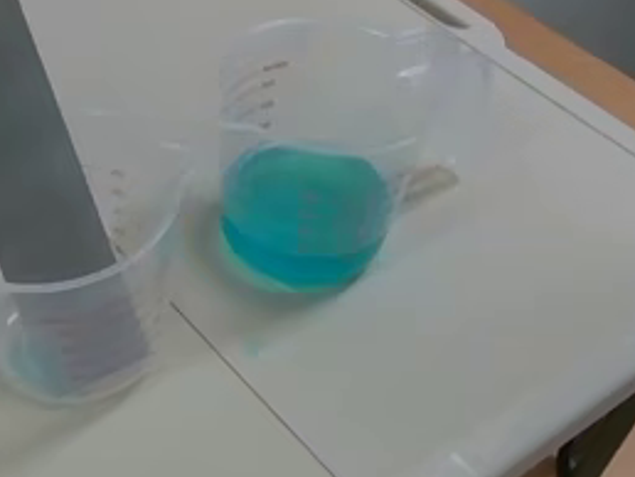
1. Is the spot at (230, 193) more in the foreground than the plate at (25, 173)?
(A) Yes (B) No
(B)
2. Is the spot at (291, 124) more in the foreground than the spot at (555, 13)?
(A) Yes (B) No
(A)
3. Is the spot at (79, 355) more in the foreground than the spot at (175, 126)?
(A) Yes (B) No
(A)
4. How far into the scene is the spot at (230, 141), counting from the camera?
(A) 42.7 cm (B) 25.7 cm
(A)
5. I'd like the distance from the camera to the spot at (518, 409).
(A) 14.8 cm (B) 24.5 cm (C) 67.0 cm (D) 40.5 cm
(D)
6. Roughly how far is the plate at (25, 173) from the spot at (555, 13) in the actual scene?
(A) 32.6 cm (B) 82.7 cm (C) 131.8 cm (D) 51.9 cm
(C)
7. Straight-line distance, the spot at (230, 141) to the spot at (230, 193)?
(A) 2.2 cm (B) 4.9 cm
(A)
